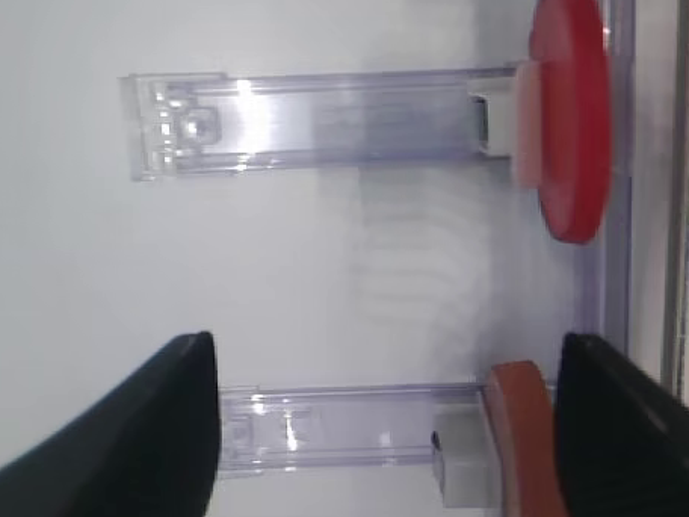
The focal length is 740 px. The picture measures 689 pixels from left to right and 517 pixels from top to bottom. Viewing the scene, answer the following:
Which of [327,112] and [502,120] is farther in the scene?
[327,112]

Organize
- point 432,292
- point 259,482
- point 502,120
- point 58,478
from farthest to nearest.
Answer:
point 259,482 → point 432,292 → point 502,120 → point 58,478

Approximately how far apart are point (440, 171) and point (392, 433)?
0.369 feet

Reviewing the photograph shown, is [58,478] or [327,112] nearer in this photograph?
[58,478]

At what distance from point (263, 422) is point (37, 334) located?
97mm

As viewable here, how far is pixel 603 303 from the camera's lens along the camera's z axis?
29.4cm

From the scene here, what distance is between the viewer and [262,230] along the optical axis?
0.956ft

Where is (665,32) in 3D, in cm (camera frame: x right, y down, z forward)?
(11.6, -8.2, 25.8)

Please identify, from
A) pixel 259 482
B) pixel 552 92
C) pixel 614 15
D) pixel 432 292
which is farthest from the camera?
pixel 259 482

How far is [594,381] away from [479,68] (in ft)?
0.617

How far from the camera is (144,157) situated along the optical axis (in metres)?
0.284

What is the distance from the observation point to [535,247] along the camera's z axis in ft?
0.948

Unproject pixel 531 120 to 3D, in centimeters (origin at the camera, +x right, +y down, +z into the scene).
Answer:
(5.8, -4.3, 22.3)

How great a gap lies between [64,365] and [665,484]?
0.905 ft

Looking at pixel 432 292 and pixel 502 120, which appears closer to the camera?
pixel 502 120

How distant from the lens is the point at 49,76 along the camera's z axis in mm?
276

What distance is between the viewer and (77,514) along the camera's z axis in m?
0.074

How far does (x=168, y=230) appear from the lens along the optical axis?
29.3 centimetres

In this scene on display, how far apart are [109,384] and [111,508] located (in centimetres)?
24.5

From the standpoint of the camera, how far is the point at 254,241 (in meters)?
0.293

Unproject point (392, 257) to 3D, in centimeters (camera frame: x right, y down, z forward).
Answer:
(1.9, 0.0, 29.2)

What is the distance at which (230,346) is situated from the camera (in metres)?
0.308

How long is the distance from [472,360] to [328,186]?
9.3cm
